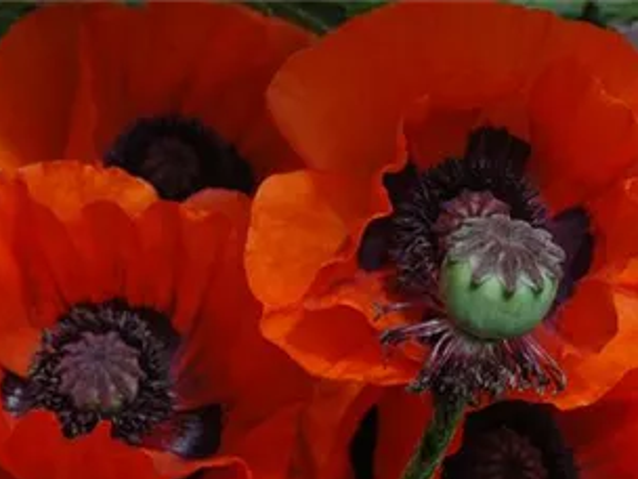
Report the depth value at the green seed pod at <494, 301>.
The green seed pod at <494, 301> sits about 28.5 inches away.

